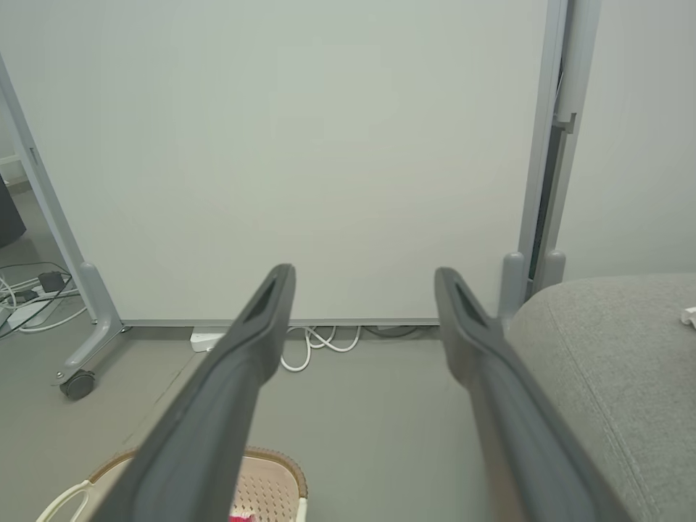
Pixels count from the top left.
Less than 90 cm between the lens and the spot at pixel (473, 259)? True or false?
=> true
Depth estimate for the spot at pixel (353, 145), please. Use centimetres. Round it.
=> around 64 cm
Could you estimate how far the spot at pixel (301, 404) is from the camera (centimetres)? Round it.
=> around 72 cm
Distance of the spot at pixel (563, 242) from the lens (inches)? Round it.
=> around 26 in
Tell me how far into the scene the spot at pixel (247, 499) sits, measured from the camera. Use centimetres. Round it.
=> around 50 cm
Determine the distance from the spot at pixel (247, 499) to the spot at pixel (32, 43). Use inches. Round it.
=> around 33 in
